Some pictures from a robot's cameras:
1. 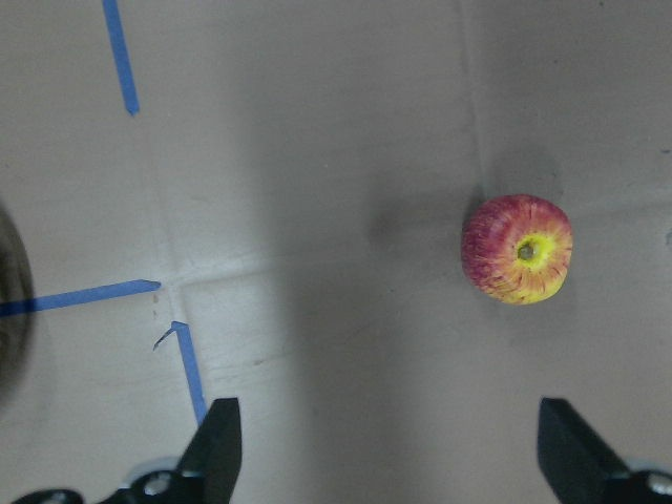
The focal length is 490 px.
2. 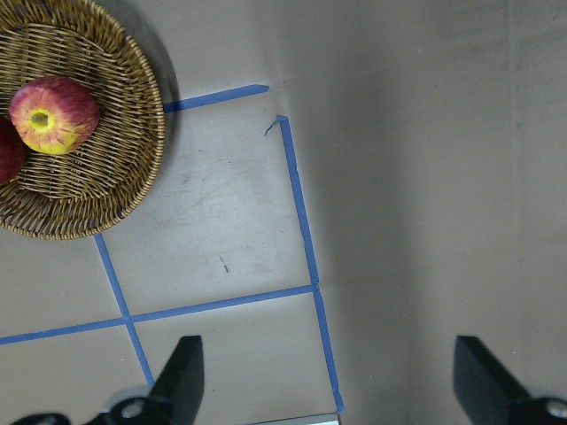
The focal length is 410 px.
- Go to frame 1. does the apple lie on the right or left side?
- right
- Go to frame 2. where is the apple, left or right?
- left
